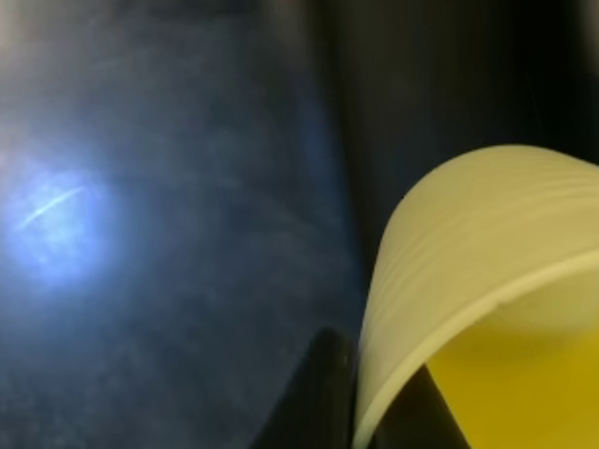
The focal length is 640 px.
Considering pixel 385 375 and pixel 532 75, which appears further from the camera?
pixel 532 75

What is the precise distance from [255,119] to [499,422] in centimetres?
14.9

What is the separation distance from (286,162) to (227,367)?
3.50 inches

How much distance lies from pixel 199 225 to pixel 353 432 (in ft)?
0.605

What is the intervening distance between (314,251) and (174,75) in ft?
0.291

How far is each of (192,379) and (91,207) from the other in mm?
82

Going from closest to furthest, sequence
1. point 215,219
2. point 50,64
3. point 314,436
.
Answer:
point 314,436
point 50,64
point 215,219

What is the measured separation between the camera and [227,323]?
10.44 inches

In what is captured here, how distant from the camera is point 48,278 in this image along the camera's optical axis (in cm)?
24.7

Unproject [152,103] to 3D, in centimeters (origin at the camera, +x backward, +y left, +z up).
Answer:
(-23.4, 5.4, 4.5)

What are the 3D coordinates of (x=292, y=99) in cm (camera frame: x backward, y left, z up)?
(-24.5, 0.2, 4.9)

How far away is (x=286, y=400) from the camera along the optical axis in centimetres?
7.8

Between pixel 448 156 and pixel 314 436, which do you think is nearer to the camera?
pixel 314 436

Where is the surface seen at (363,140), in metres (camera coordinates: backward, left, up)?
(-0.256, -0.026, 0.034)

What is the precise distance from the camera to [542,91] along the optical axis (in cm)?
26.3

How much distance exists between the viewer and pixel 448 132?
0.856 feet

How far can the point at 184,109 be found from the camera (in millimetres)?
237

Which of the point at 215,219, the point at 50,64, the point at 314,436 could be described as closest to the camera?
the point at 314,436

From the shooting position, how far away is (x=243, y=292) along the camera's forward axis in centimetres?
26.3

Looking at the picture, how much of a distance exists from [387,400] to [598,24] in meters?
0.216

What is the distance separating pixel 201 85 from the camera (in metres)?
0.236

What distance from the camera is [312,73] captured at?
0.244 m
